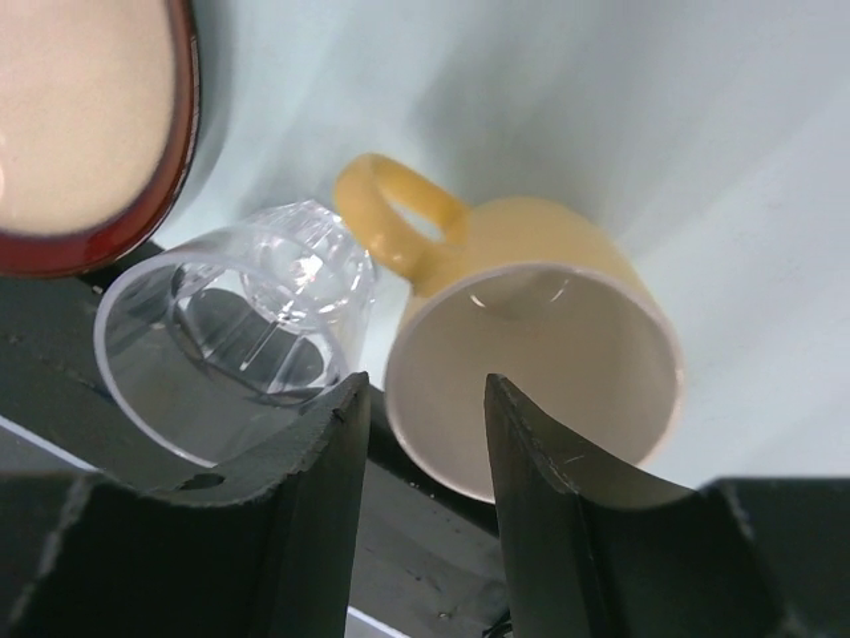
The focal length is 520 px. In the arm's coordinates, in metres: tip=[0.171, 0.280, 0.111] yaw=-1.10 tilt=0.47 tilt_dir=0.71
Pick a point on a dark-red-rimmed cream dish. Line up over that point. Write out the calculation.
Dark-red-rimmed cream dish: at (98, 73)
Going straight down, the gripper lands at: (435, 347)
Gap right in the picture ≈ -0.141 m
Gap up in the picture ≈ 0.084 m
Picture right, in the arm's axes = (cos(yaw), sin(yaw)) = (cos(-1.10), sin(-1.10)) = (0.454, -0.891)
Picture up, in the arm's axes = (-sin(yaw), cos(yaw)) = (0.891, 0.454)
Move = gap right · picture right + gap up · picture up = -0.141 · (0.454, -0.891) + 0.084 · (0.891, 0.454) = (0.011, 0.164) m
Target = tip + move = (0.171, 0.280) + (0.011, 0.164) = (0.182, 0.444) m
Distance to move = √(0.011² + 0.164²) = 0.164 m
Lined up before the move (within 0.02 m)? 0.164 ≥ 0.02, so no
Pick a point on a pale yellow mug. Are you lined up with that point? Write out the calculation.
Pale yellow mug: at (526, 295)
Going straight down, the gripper lands at: (435, 347)
Gap right in the picture ≈ 0.033 m
Gap up in the picture ≈ -0.009 m (as if seen from straight overhead; perspective puts the point's pixel above the landing spot)
Picture right, in the arm's axes = (cos(yaw), sin(yaw)) = (cos(-1.10), sin(-1.10)) = (0.454, -0.891)
Picture up, in the arm's axes = (-sin(yaw), cos(yaw)) = (0.891, 0.454)
Move = gap right · picture right + gap up · picture up = 0.033 · (0.454, -0.891) + (-0.009) · (0.891, 0.454) = (0.007, -0.033) m
Target = tip + move = (0.171, 0.280) + (0.007, -0.033) = (0.178, 0.247) m
Distance to move = √(0.007² + (-0.033)²) = 0.034 m
Lined up (within 0.02 m)? 0.034 ≥ 0.02, so no
